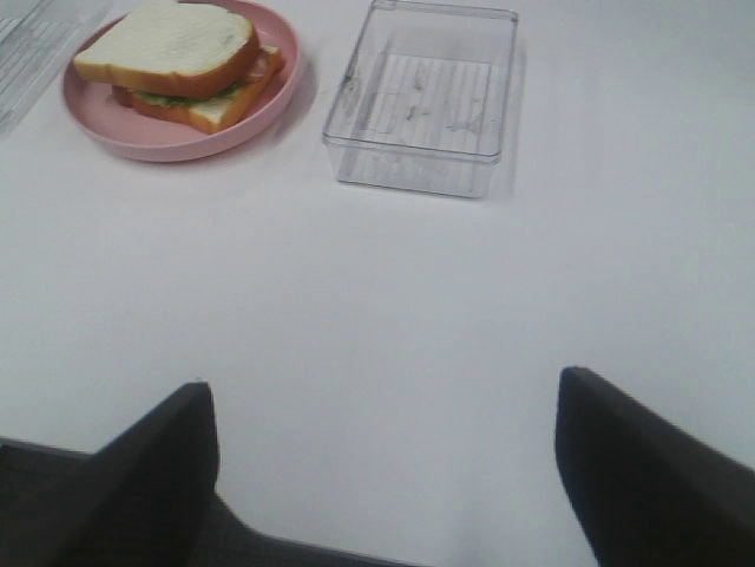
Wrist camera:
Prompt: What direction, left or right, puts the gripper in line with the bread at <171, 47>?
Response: left

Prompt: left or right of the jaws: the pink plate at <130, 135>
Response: left

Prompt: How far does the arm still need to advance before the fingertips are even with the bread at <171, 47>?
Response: ~40.9 centimeters

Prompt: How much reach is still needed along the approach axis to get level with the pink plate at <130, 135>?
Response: ~40.1 centimeters

